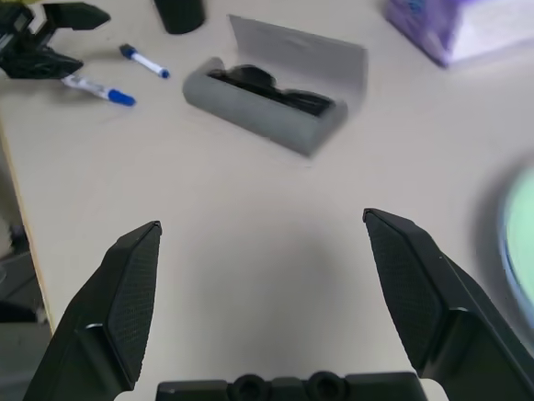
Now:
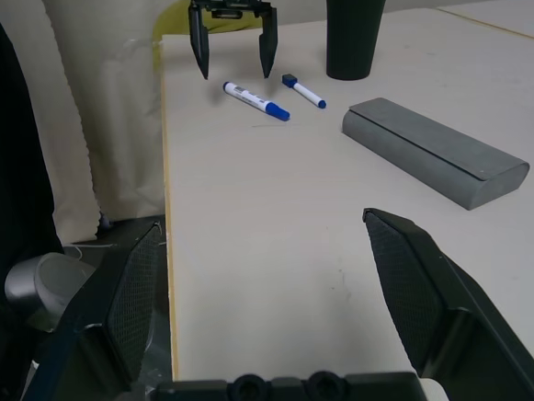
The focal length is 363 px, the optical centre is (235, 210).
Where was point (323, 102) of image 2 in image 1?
[165, 71]
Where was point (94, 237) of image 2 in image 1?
[10, 250]
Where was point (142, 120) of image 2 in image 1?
hidden
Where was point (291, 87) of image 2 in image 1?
[131, 58]
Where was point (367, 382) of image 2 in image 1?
on the gripper
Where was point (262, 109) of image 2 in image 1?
[105, 98]
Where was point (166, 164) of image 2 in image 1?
[18, 196]
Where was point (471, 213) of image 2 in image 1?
[311, 161]
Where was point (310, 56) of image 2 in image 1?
[145, 9]
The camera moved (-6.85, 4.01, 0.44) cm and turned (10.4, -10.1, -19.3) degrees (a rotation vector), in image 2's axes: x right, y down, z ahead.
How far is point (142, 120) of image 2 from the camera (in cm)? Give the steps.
Match in image 1: hidden, so can't triangulate
Depth by eye ≈ 120.2 cm
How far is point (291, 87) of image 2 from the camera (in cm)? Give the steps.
Match in image 1: (131, 58)
Lens distortion: small
Without the rotation = (131, 58) rotated by (-10.4, 10.1, 19.3) degrees = (241, 119)
Disparity in x = 241 − 291 = -50 px
Pixels from centre = 241 − 235 = 6 px
Depth = (focal length × move right − pixels from centre × move ahead) ÷ disparity = (363 × (-6.85) − 6 × 0.44) ÷ (-50) = (-2486.55 − 2.64) ÷ (-50) = -2489.19 ÷ (-50) = 49.8 cm
